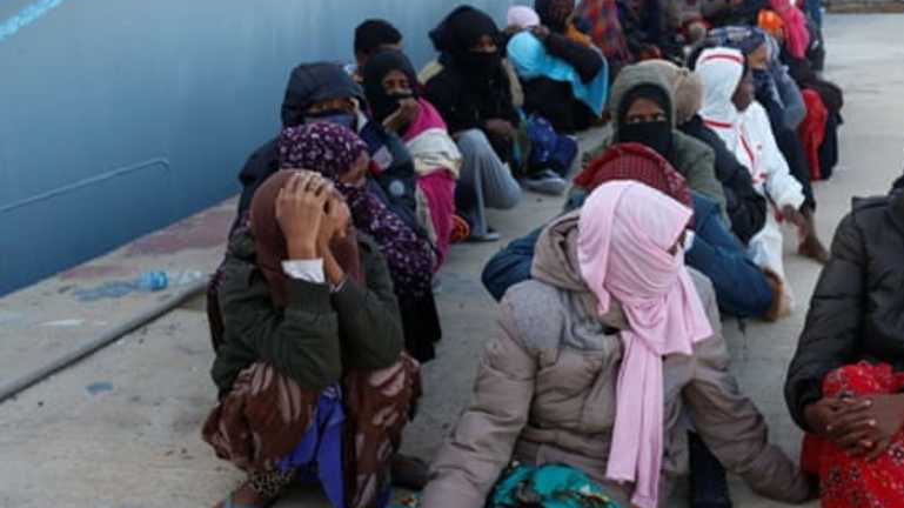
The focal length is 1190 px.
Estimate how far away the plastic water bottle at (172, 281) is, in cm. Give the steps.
Opposite edges: (134, 283), (203, 276)
Real size ≈ 26.0 cm
Size in pixels = √((203 - 134)² + (283 - 276)²) = 69 px
Distance from the camera = focal length × real size / size in pixels = 1190 × 26.0 / 69 = 448.4 cm
